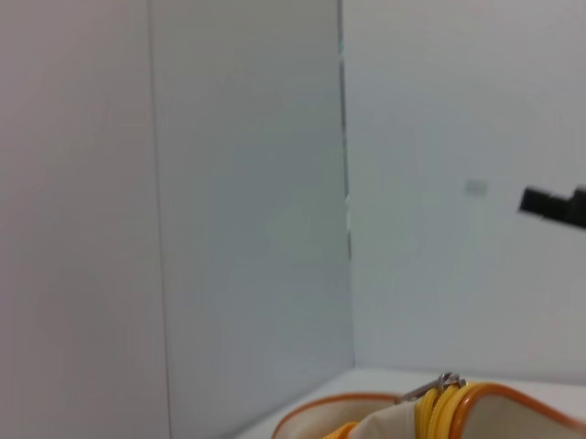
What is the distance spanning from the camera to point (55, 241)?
0.472 metres

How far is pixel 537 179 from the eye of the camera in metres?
0.779

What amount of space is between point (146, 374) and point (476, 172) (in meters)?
0.545

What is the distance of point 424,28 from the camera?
858 mm

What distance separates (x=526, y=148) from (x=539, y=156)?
0.021 m

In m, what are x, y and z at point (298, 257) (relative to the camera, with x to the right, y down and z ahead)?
(0.016, 0.051, 0.797)

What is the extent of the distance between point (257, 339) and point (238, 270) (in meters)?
0.094

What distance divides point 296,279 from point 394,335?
0.702 feet

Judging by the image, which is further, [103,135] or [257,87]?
[257,87]

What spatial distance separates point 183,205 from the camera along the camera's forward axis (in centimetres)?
61.0

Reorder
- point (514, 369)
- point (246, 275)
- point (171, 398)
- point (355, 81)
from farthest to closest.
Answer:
point (355, 81)
point (514, 369)
point (246, 275)
point (171, 398)

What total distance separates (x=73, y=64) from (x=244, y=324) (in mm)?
349

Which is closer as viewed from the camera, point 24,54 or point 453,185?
point 24,54

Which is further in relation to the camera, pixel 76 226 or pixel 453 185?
pixel 453 185

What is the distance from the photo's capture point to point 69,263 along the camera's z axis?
1.581ft

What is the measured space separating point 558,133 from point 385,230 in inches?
11.12

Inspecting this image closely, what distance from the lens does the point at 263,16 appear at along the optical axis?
76.2 cm

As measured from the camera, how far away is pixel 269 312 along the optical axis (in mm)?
728

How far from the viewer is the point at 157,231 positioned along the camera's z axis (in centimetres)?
57.3

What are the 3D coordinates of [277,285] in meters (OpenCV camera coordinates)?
(-0.012, 0.086, 0.749)

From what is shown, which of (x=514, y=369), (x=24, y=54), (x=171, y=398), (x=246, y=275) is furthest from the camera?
(x=514, y=369)

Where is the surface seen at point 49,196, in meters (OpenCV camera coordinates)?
(-0.199, -0.022, 0.472)

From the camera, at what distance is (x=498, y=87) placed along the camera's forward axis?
0.802 metres
